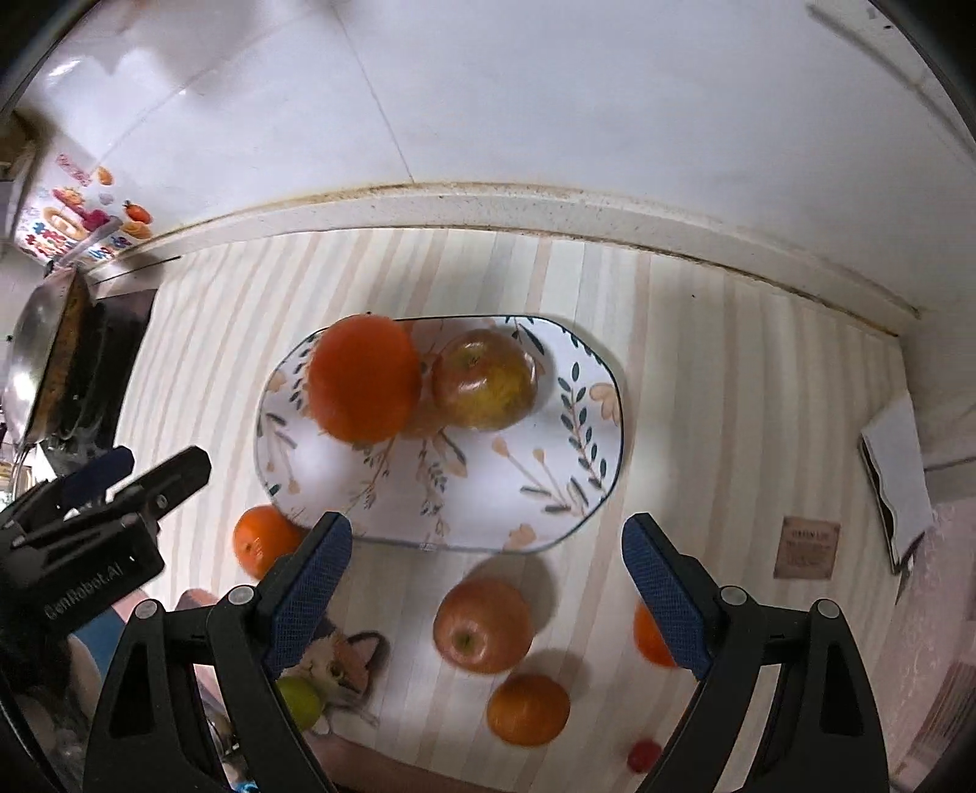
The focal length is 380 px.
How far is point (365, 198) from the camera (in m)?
0.295
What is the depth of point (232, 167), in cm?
25.5
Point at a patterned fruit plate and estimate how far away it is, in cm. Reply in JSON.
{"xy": [516, 488], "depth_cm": 25.1}
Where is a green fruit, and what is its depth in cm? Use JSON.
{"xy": [303, 700], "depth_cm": 21.0}
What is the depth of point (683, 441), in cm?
24.8
